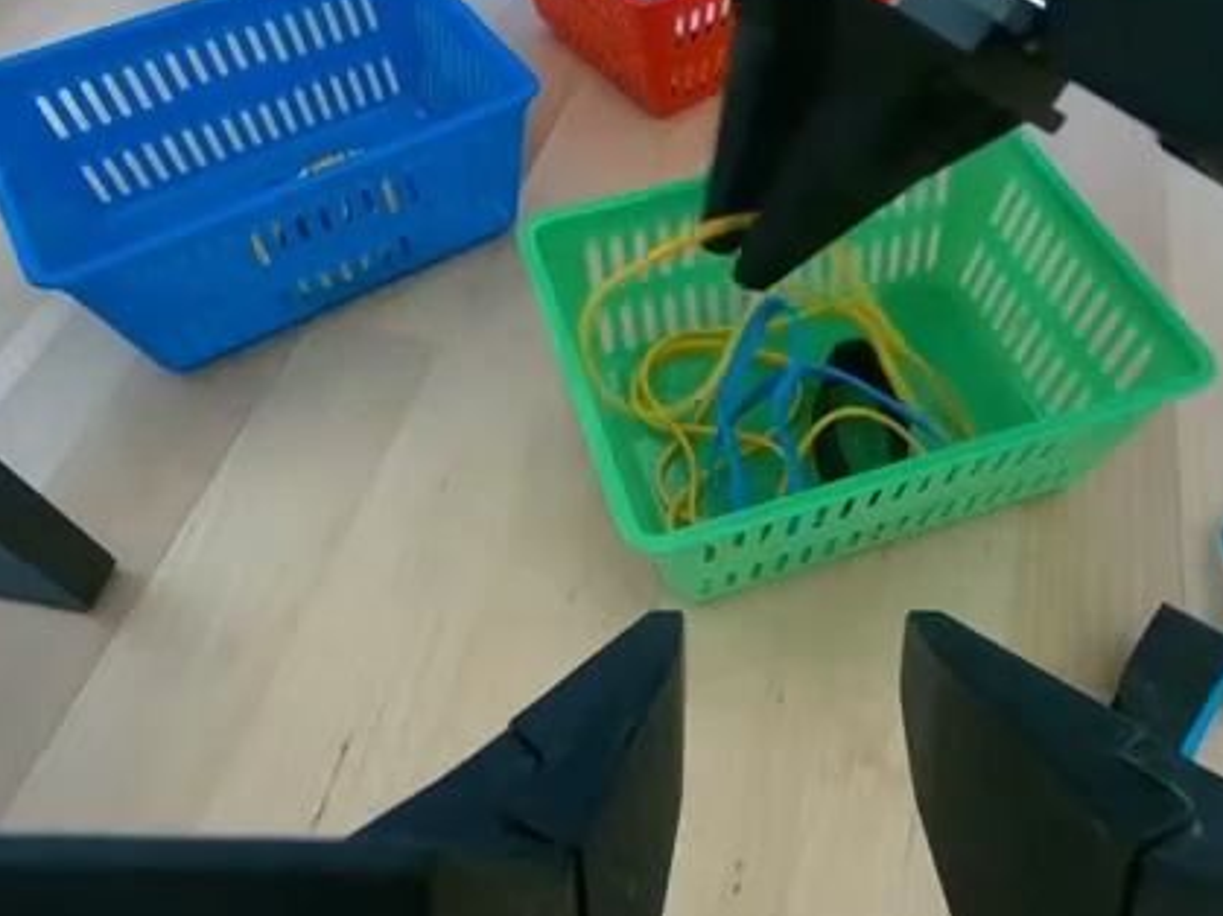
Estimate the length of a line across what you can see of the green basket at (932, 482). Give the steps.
True span ≈ 14.7 cm
Opposite edges: (578, 421), (1124, 250)
Span in the image = √((1124 − 578)² + (421 − 250)²) = 572 px
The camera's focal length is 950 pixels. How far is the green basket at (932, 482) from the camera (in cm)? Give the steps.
Depth = focal length × true span / span in the image = 950 × 14.7 / 572 = 24.4 cm
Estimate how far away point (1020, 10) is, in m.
0.165
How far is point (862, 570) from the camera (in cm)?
26.1
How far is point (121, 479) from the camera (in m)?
0.277
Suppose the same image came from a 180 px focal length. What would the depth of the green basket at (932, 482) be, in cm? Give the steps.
Depth = focal length × true span / span in the image = 180 × 14.7 / 572 = 4.6 cm
